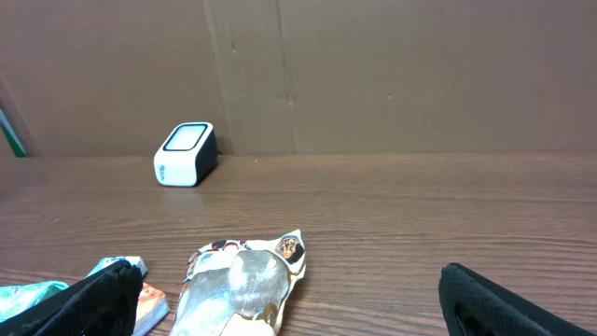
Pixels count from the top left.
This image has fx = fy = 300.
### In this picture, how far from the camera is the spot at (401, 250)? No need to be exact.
0.36 metres

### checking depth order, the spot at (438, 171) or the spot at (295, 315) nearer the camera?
the spot at (295, 315)

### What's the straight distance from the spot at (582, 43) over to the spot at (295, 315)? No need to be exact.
0.58 metres

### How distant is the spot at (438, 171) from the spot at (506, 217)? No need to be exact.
0.14 metres

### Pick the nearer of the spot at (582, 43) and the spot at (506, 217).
the spot at (506, 217)

